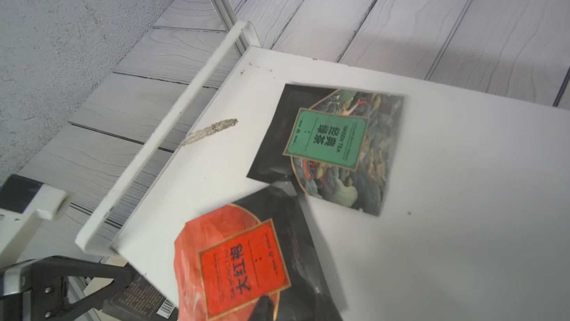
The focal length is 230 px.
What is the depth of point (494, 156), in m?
0.132
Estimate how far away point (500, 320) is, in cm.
10.4
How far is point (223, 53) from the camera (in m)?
0.188
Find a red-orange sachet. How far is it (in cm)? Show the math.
Location: (234, 269)
Opposite edges: (179, 300), (313, 247)
Span in pixels = sqrt((313 - 179)**2 + (300 - 247)**2) = 144 px
True span ~ 8.5 cm
Depth = focal length * true span / span in pixels = 230 * 8.5 / 144 = 13.6 cm
